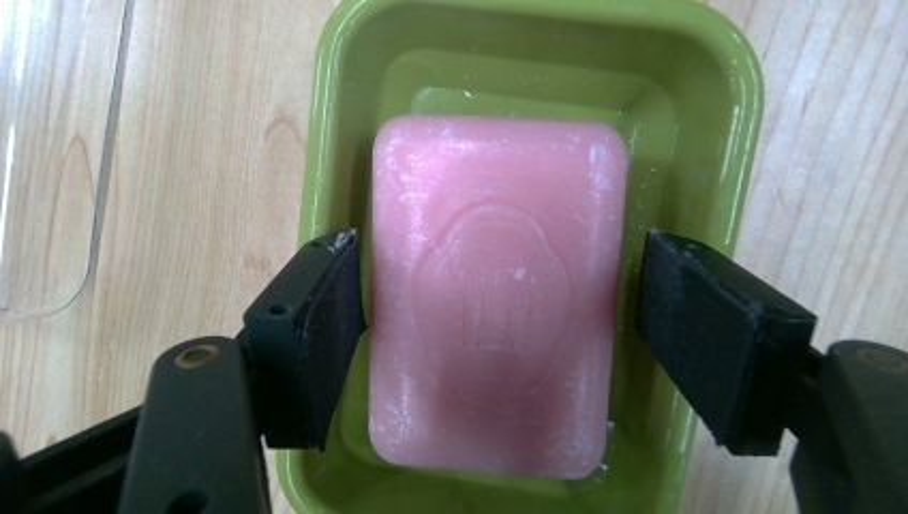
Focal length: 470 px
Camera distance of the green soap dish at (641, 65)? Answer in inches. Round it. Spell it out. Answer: Four inches
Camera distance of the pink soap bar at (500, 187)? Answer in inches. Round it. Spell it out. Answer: Three inches
